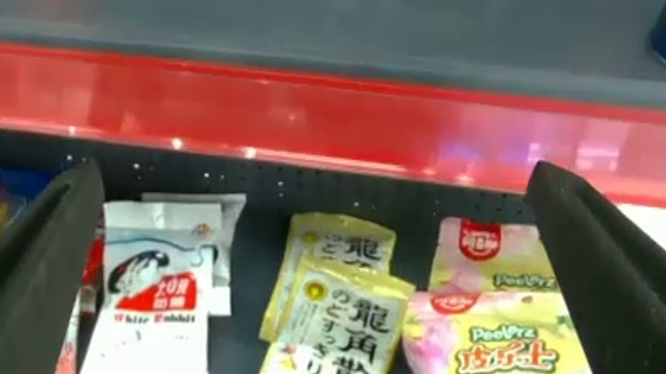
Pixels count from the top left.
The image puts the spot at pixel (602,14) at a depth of two hundred ninety-three millimetres.
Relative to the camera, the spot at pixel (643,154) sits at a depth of two hundred forty-three millimetres.
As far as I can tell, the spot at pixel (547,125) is two hundred forty-one millimetres from the camera.
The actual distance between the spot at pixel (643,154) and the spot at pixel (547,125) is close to forty millimetres.
